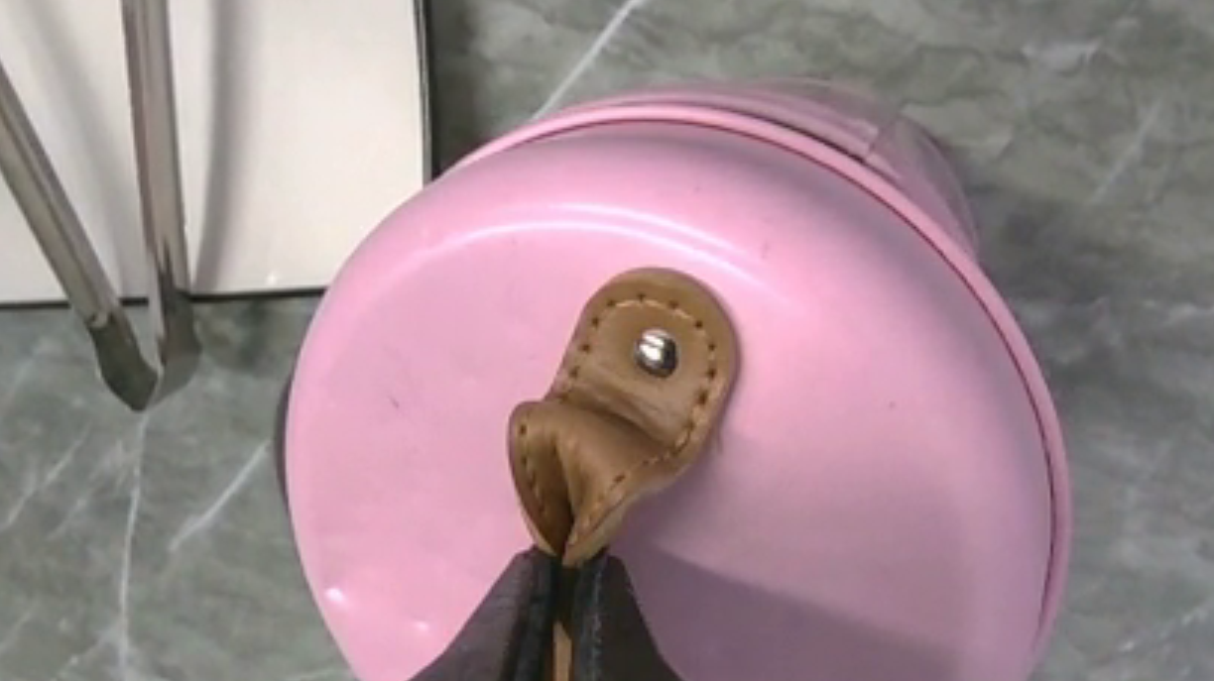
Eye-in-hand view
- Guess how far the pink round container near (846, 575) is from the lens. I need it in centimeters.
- Estimated at 14.2 centimeters.
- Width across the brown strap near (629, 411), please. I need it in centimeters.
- About 1.9 centimeters, judging by the image.
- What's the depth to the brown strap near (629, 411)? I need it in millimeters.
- 137 millimeters from the camera.
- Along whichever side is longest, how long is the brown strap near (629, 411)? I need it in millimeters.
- Probably 35 millimeters.
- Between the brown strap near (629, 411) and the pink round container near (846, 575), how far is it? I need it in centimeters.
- roughly 3.3 centimeters
